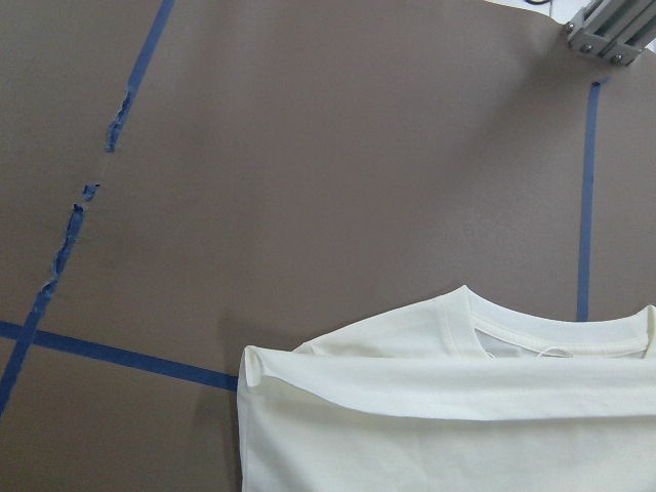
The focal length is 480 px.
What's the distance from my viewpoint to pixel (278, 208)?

0.372 metres

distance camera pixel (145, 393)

0.320 metres

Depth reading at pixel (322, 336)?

0.348 metres

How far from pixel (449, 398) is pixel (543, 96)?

0.292 metres

